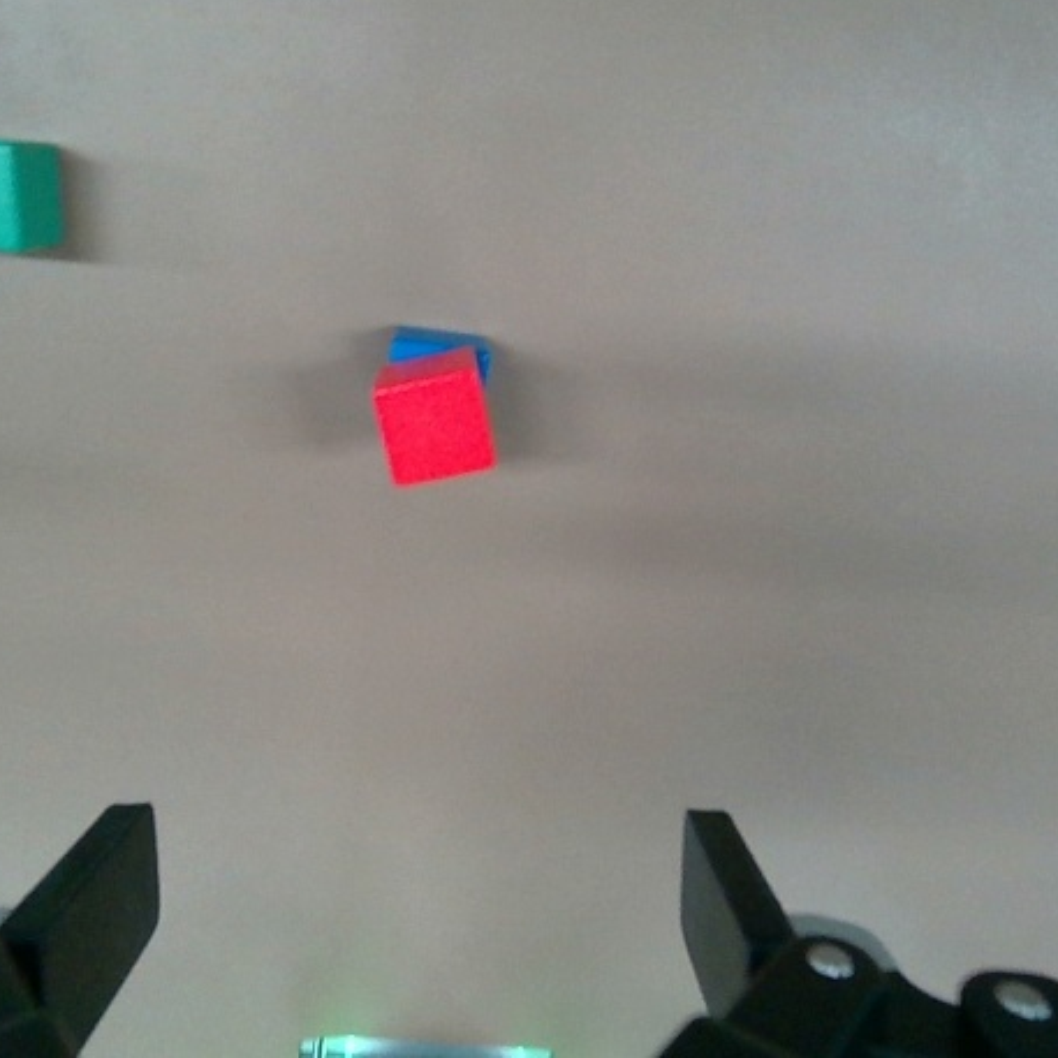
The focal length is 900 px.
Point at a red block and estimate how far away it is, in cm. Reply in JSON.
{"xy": [429, 399], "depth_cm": 41.0}
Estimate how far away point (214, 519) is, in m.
0.528
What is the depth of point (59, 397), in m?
0.498
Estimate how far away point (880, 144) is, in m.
0.471
